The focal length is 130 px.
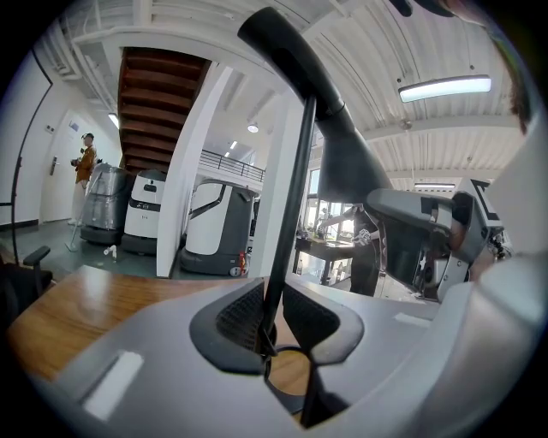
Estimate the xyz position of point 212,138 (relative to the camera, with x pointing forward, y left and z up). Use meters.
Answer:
(5.600, 3.080, 4.012)

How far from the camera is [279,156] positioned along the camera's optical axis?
109.7 cm

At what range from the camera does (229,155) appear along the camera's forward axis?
22.267ft

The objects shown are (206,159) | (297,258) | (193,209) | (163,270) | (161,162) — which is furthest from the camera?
(206,159)

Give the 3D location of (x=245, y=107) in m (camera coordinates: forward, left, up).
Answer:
(5.014, 1.355, 5.268)

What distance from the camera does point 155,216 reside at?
1.244 meters

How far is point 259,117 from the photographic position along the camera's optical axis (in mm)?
5525

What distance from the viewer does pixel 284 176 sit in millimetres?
1126

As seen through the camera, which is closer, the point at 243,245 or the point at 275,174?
the point at 275,174

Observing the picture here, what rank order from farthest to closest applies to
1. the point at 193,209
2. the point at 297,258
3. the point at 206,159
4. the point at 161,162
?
the point at 206,159 > the point at 161,162 > the point at 297,258 > the point at 193,209

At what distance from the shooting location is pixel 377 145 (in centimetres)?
212.2

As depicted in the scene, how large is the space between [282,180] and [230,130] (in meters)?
6.763

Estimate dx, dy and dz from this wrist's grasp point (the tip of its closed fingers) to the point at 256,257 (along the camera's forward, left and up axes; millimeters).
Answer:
(1062, 169, -330)

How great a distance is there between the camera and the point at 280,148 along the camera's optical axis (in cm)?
110.3

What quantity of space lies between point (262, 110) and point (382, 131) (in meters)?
5.511

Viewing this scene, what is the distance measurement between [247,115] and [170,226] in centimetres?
710.4

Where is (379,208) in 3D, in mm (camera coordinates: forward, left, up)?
(129, -127, 11)

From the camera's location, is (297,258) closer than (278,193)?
No

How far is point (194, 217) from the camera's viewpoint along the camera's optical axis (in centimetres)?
122.1

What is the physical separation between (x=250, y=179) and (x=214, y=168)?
6.347 ft

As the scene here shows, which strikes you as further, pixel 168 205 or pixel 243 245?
pixel 243 245

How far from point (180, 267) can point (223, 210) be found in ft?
2.819

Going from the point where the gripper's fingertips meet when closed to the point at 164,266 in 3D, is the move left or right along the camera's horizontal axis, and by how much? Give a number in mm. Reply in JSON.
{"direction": "left", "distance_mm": 908}

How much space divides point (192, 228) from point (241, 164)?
263.34 inches

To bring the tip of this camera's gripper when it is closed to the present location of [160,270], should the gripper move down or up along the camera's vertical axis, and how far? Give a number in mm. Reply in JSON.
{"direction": "down", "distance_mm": 389}

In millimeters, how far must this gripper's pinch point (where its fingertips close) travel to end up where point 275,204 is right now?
1001

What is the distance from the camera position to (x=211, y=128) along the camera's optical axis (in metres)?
5.370
